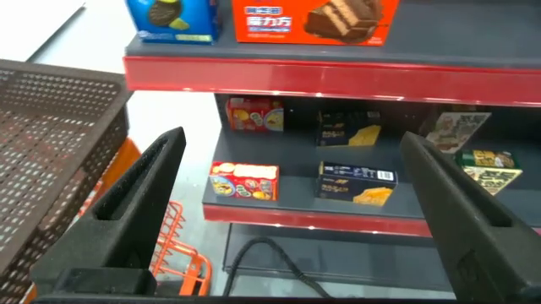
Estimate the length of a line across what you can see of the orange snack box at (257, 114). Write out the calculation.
Real size ≈ 16.4 cm
Edges: (227, 114), (282, 114)
Size in the image = 282 - 227 = 55 px
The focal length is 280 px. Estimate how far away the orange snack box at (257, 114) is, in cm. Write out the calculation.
Distance = focal length * real size / size in the image = 280 * 16.4 / 55 = 83.5 cm
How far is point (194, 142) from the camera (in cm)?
153.0
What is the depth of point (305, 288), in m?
1.108
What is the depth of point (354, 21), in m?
0.303
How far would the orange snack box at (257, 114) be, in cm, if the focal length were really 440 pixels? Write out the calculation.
Distance = focal length * real size / size in the image = 440 * 16.4 / 55 = 131.2 cm
